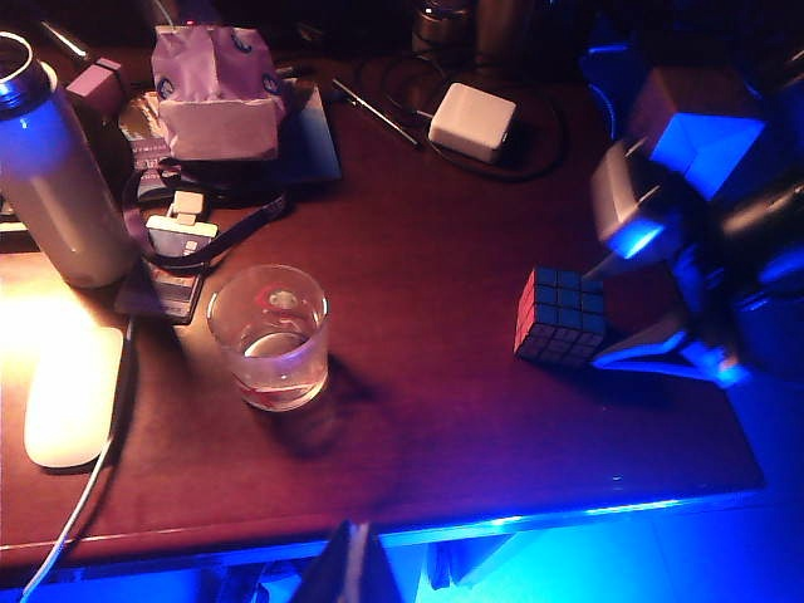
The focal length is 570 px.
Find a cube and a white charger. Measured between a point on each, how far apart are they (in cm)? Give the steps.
Cube: at (562, 318), depth ~ 44.8 cm
White charger: at (474, 122), depth ~ 61.5 cm
Difference across the image ~ 21.3 cm
Depth difference = 61.5 - 44.8 = 16.7 cm
Straight-line distance = sqrt(difference across the image**2 + depth difference**2) = sqrt(21.3**2 + 16.7**2) = 27.1 cm
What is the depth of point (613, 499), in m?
0.43
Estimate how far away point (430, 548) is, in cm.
100.9
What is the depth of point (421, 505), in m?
0.42
